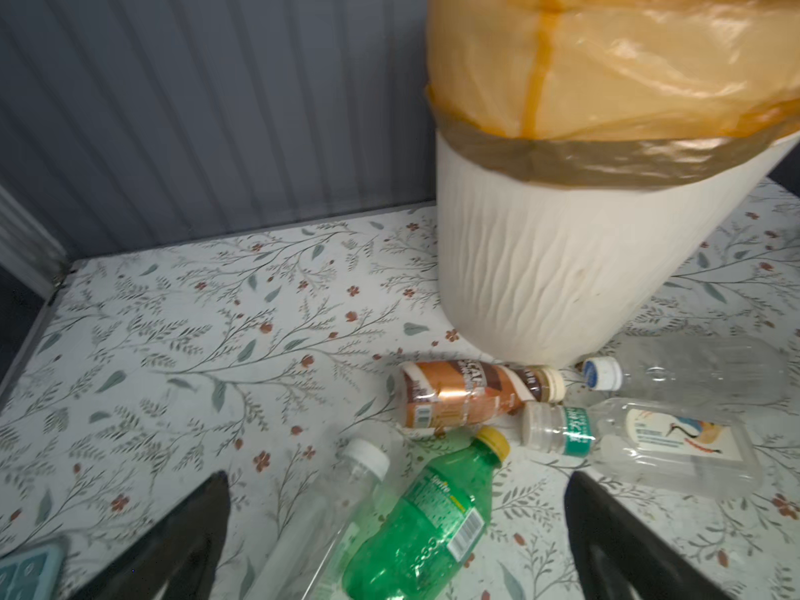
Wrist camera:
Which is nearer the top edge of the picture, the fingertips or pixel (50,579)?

the fingertips

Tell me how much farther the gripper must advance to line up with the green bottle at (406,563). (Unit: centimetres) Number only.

6.8

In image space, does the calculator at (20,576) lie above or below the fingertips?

below

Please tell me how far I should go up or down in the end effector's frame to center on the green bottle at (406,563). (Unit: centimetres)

down 16.4

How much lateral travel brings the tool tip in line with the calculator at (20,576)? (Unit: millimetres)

left 294

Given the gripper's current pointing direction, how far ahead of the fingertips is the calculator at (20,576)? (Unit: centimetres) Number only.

8.8

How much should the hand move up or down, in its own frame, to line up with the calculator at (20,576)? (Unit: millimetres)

down 212

